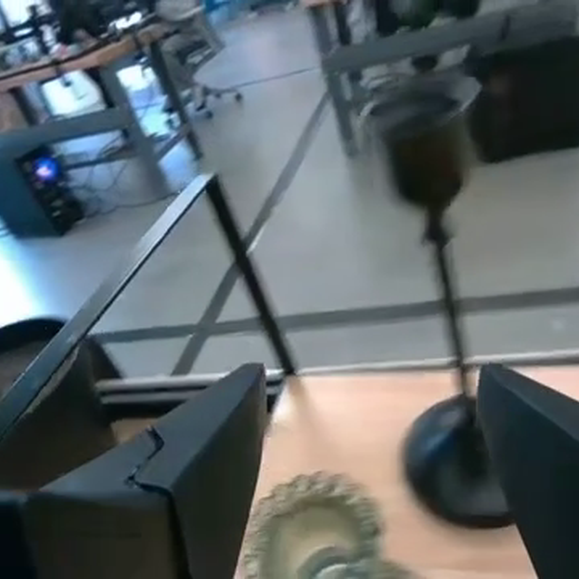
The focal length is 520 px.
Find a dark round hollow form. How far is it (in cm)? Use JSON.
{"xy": [447, 467], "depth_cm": 23.4}
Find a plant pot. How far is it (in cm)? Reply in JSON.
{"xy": [58, 436], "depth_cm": 30.6}
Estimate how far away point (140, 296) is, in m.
2.327
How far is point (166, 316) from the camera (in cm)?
212.9
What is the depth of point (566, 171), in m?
2.205
